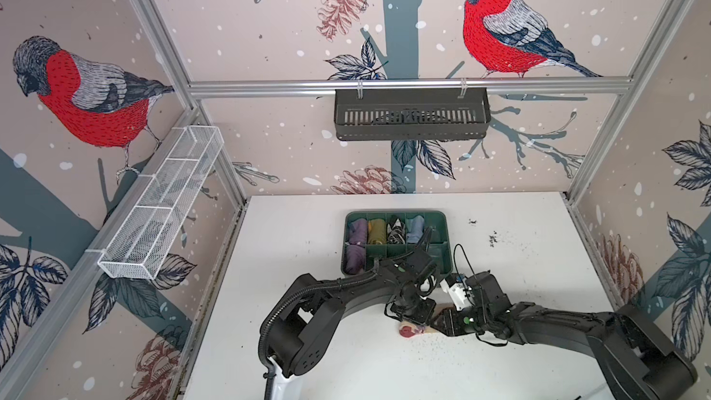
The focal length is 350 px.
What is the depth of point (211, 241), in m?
1.152
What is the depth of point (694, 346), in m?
0.768
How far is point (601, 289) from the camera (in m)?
1.001
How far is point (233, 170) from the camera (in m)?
1.175
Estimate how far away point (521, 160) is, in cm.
116.6
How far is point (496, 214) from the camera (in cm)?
118.1
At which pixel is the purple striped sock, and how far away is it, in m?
(355, 255), 0.980 m
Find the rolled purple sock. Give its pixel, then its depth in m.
(357, 229), 1.060 m
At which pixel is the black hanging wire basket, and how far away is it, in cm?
(461, 117), 94.4 cm
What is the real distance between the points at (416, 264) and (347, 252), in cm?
28.9
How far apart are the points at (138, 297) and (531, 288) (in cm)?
98.6
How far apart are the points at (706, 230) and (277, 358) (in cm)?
87.7
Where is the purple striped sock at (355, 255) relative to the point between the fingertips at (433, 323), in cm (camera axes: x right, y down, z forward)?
-21.1, -16.9, 8.0
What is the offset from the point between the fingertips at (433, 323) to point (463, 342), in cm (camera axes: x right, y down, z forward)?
7.5, 4.6, -0.4
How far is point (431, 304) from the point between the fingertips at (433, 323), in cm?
9.7
